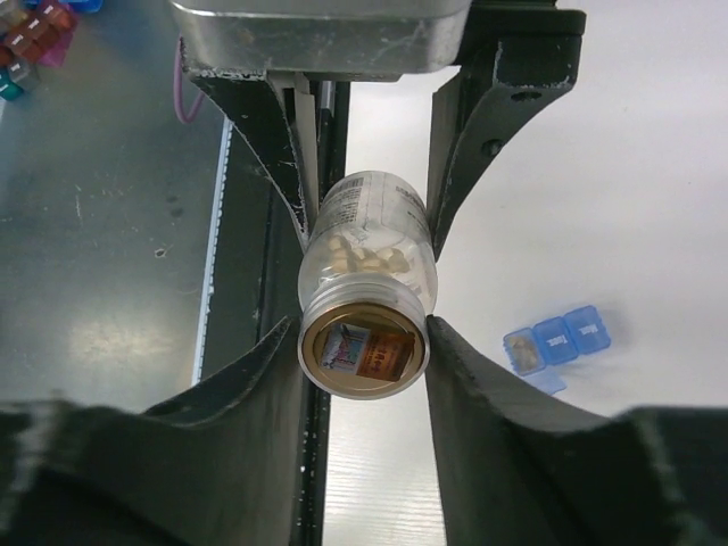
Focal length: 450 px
Pixel column 230, row 270 is at a depth of 19.1 inches.
Pixel column 339, row 271 lies at roughly 5.7 inches from the camera.
Pixel column 468, row 339 sits 16.8 inches from the camera.
The depth at pixel column 663, row 58 is 17.9 inches.
The segment joining pixel column 603, row 287 and pixel column 468, row 339 has a length of 5.3 inches.
The picture puts pixel column 694, row 199 at a depth of 16.4 inches.
